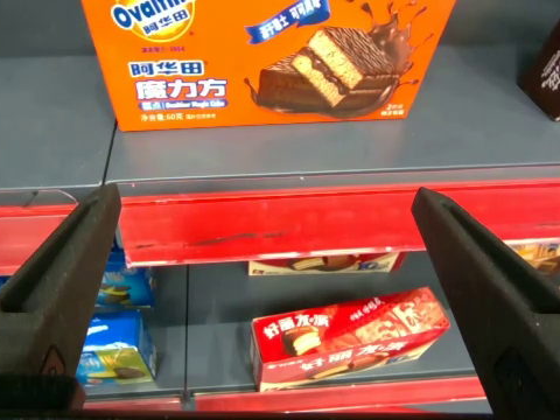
Given the spot at (33,351) and the spot at (272,39), the farther one from the lens is the spot at (272,39).
From the spot at (47,176) to the orange box at (267,58) it is 13.2 centimetres.
The camera is separated from the orange box at (267,58) by 19.6 centimetres.
In this image, the depth of the spot at (180,242) is roughly 20.2 centimetres.
The distance between the lens and the spot at (47,176) is 19.1 centimetres.
